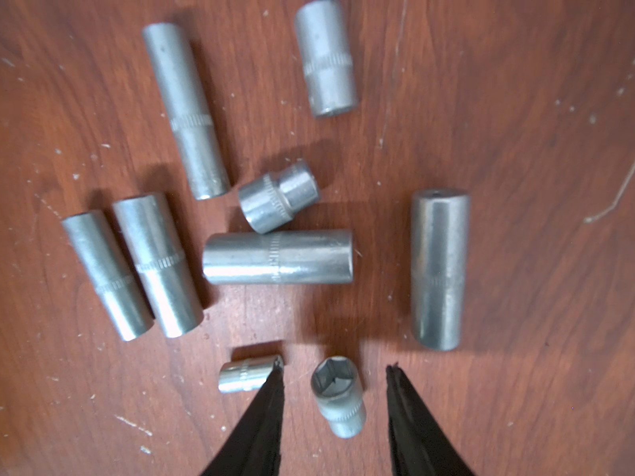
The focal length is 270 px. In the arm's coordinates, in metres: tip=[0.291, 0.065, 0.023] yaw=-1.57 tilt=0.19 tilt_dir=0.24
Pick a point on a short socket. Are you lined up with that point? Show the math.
Short socket: at (338, 402)
Going straight down, the gripper lands at: (342, 387)
Offset right in the image ≈ -0.001 m
Offset up in the image ≈ -0.003 m
Image right, in the arm's axes = (cos(yaw), sin(yaw)) = (cos(-1.57), sin(-1.57)) = (0.001, -1.000)
Image up, in the arm's axes = (-sin(yaw), cos(yaw)) = (1.000, 0.001)
Move = offset right × image right + offset up × image up = -0.001 × (0.001, -1.000) + (-0.003) × (1.000, 0.001) = (-0.003, 0.001) m
Goal = tip + move = (0.291, 0.065) + (-0.003, 0.001) = (0.288, 0.066) m
Distance to move = √((-0.003)² + 0.001²) = 0.003 m
Lined up (within 0.02 m)? 0.003 < 0.02, so yes
